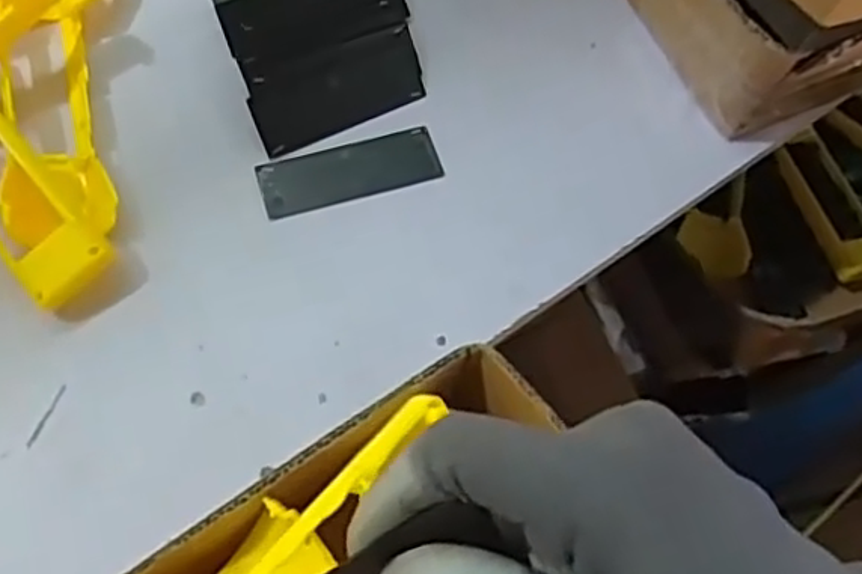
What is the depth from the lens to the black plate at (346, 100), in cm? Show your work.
Opposite edges: (253, 120), (417, 54)
True span across the view ≈ 9.3 cm
Span in pixels = sqrt((417 - 253)^2 + (120 - 54)^2) = 177 px
Focal length ≈ 870 px
Distance from the camera = focal length * true span / span in pixels = 870 * 9.3 / 177 = 45.7 cm
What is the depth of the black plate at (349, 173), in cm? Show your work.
Opposite edges: (260, 194), (436, 150)
True span across the view ≈ 9.2 cm
Span in pixels = sqrt((436 - 260)^2 + (194 - 150)^2) = 181 px
Distance from the camera = focal length * true span / span in pixels = 870 * 9.2 / 181 = 44.2 cm
